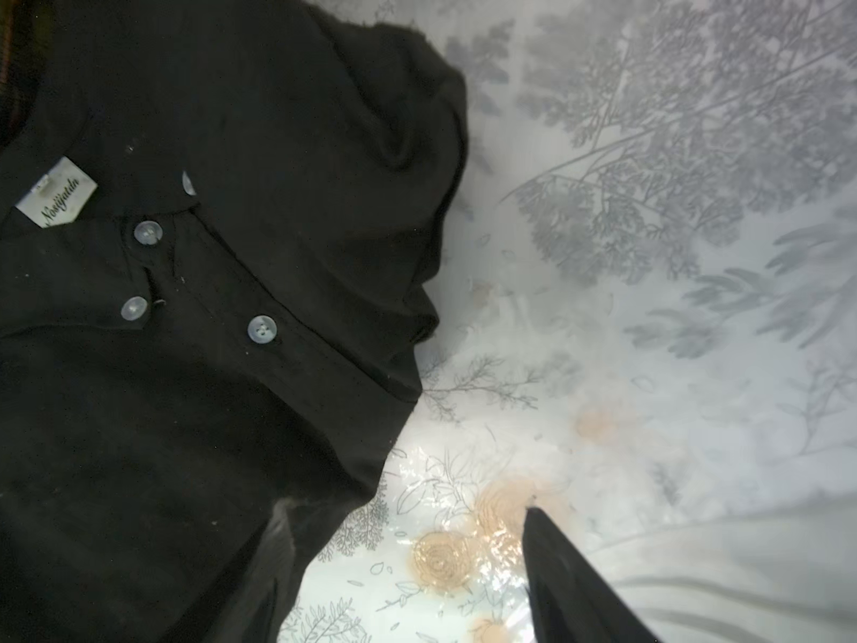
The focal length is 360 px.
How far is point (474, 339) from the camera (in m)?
0.156
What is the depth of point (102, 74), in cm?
16.0
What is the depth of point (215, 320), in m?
0.160
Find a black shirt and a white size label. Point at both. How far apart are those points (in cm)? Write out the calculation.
Black shirt: pixel (98, 447), depth ≈ 15.5 cm
White size label: pixel (59, 195), depth ≈ 16.4 cm
Gap across the image ≈ 10.7 cm
Depth gap = 16.4 − 15.5 = 0.9 cm
Straight-line distance = √(gap across the image² + depth gap²) = √(10.7² + 0.9²) = 10.7 cm
